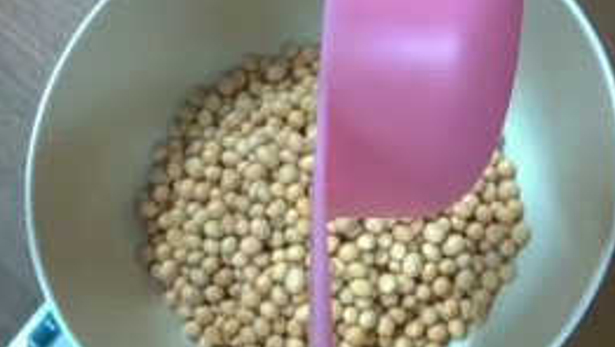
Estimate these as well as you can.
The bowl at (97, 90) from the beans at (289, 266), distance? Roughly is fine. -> Roughly 8 cm
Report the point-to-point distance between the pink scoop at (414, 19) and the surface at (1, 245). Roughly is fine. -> Roughly 27 cm
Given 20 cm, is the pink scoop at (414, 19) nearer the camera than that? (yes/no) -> Yes
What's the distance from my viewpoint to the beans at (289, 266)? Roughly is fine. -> Roughly 24 cm
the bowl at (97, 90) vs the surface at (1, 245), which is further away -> The surface at (1, 245)
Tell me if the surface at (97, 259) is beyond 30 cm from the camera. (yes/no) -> No
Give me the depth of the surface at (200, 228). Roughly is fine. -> Roughly 26 cm
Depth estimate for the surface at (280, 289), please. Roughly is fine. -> Roughly 24 cm
